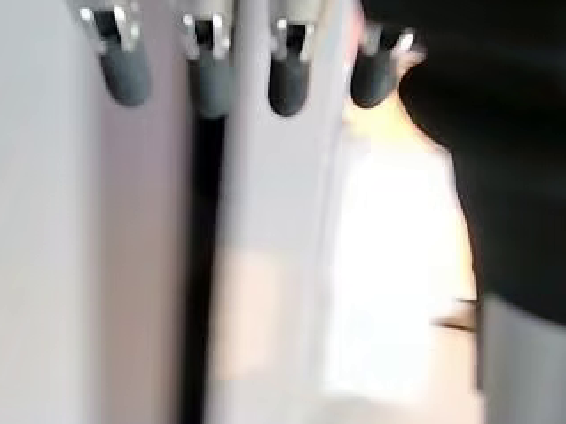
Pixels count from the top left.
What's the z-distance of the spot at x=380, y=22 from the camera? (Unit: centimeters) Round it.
The camera is 7 centimeters from the spot at x=380, y=22.

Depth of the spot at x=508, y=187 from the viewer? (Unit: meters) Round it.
Looks like 0.06 meters.

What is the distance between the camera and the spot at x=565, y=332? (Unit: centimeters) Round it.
Around 7 centimeters.

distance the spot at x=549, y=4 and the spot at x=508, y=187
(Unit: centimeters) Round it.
Just about 2 centimeters.

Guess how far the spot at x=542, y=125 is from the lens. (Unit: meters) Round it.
About 0.06 meters.

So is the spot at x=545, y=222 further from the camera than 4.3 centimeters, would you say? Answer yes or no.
yes

